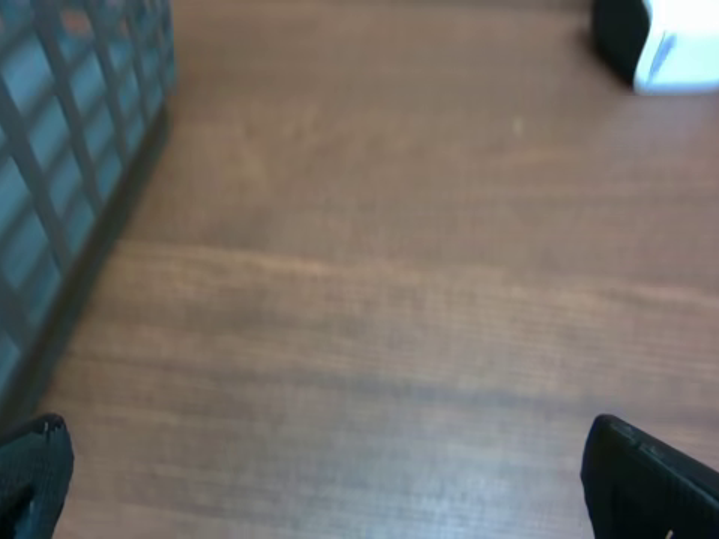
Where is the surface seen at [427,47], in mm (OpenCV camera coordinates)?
(61, -201, 446)

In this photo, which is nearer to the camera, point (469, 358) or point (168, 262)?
point (469, 358)

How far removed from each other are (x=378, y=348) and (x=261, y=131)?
192 mm

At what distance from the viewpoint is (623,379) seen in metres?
0.23

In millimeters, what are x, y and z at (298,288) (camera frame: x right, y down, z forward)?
(-32, 10, 251)

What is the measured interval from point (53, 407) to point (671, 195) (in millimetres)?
369

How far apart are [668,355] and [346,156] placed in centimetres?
21.3

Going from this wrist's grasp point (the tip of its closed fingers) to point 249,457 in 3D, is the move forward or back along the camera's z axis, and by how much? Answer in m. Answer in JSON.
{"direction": "forward", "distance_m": 0.097}

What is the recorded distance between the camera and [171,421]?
19.8 centimetres

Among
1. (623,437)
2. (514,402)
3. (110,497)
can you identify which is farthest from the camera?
(514,402)

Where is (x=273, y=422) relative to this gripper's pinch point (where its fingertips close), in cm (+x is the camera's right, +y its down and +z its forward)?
(-2.8, 3.0, 10.7)

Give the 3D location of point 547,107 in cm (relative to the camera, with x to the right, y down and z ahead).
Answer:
(14.4, -12.6, 38.8)

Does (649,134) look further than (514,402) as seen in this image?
Yes

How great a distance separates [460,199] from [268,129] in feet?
0.47

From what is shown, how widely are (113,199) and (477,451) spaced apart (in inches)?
8.04

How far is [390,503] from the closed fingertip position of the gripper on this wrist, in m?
0.11

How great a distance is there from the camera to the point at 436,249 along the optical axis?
27.6 centimetres

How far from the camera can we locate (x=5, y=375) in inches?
6.08

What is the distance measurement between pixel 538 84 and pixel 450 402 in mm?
305

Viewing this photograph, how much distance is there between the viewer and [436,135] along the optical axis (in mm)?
351

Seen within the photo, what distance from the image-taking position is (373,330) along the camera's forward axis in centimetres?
23.8

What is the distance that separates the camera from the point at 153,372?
0.21 meters

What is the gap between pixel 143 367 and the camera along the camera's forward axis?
21.3 centimetres

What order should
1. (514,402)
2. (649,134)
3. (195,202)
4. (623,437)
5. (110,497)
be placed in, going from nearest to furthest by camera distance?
1. (623,437)
2. (110,497)
3. (514,402)
4. (195,202)
5. (649,134)

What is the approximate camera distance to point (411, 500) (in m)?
0.19

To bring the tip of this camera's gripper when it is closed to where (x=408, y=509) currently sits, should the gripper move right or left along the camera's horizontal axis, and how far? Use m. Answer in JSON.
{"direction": "right", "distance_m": 0.027}

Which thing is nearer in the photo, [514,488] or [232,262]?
[514,488]
